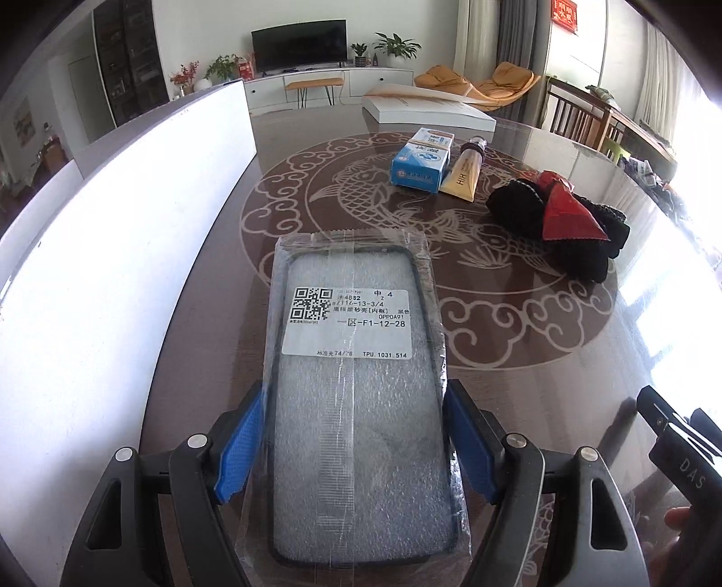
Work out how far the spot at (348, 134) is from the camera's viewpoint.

roughly 12.4 inches

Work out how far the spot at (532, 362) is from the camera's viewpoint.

roughly 5.1 inches

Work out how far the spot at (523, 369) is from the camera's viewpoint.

roughly 5.1 inches

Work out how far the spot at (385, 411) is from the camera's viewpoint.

roughly 4.3 inches

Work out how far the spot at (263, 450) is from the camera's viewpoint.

roughly 4.2 inches

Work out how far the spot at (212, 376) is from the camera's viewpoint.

roughly 5.1 inches

